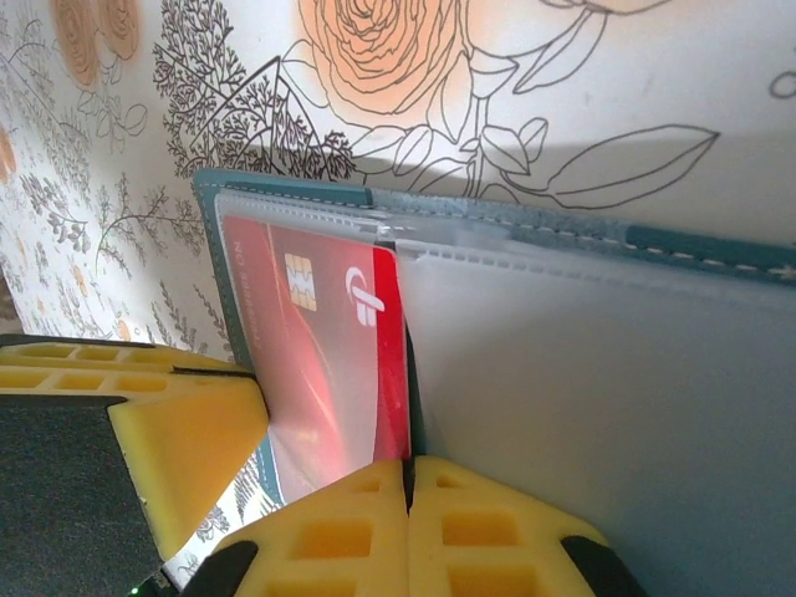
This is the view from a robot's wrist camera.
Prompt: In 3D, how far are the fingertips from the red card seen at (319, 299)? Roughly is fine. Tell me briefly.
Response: Something like 0.04 metres.

